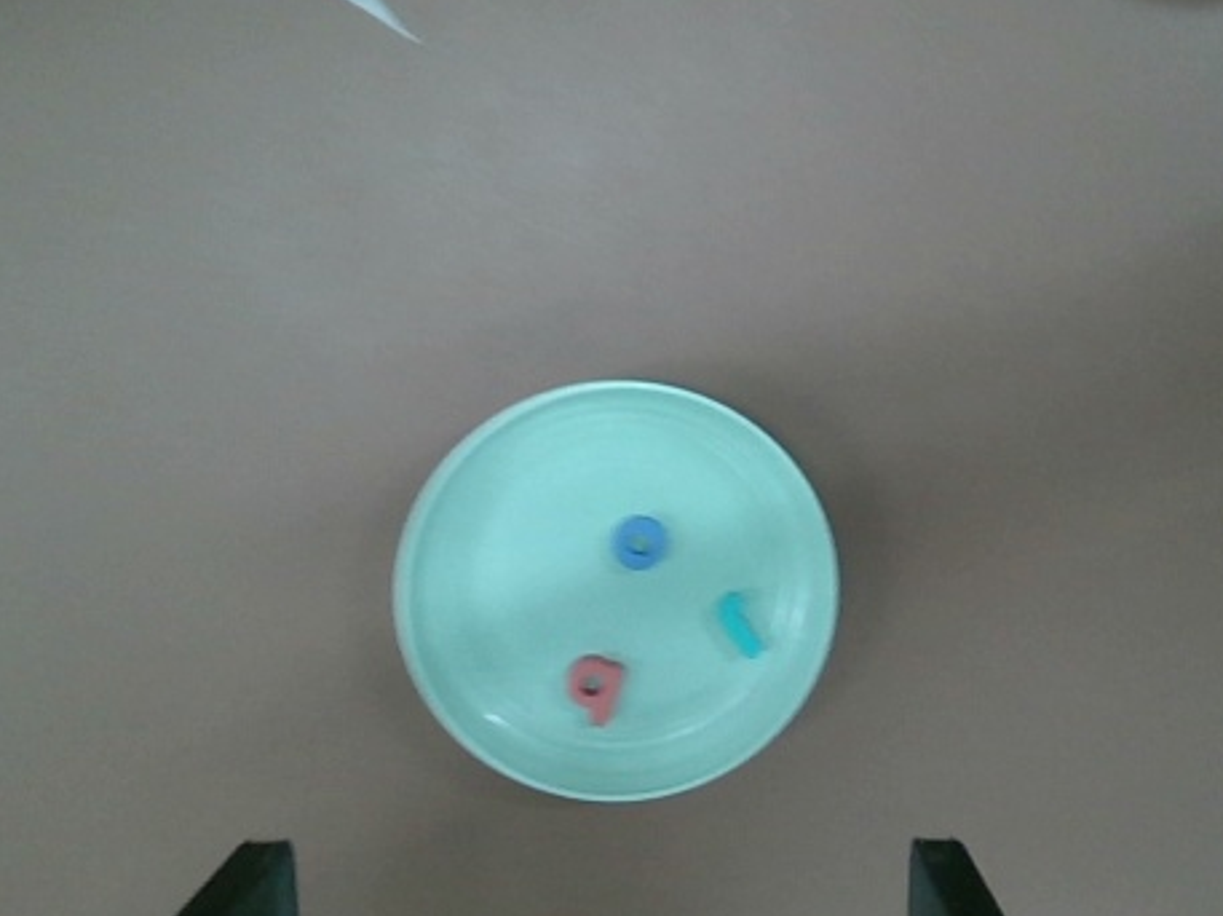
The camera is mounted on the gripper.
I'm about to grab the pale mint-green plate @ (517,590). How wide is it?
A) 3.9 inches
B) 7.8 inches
B
